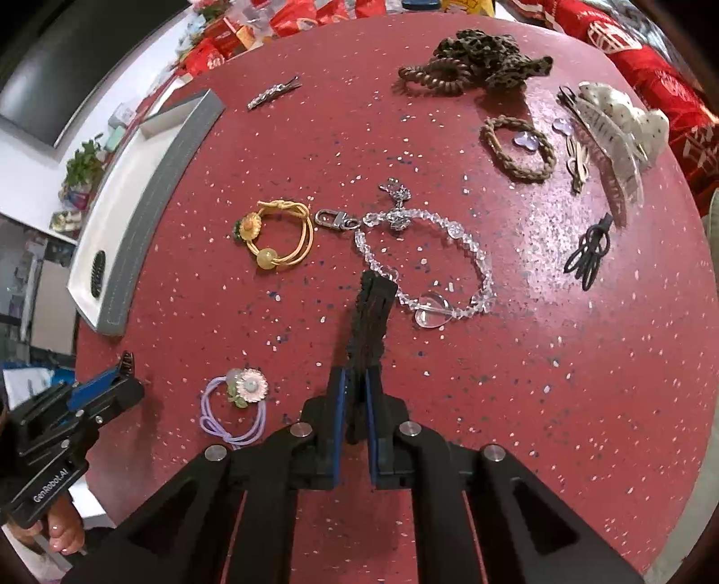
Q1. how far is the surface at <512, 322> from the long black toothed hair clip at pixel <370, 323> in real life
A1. 7.5 cm.

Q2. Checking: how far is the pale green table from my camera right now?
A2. Not found.

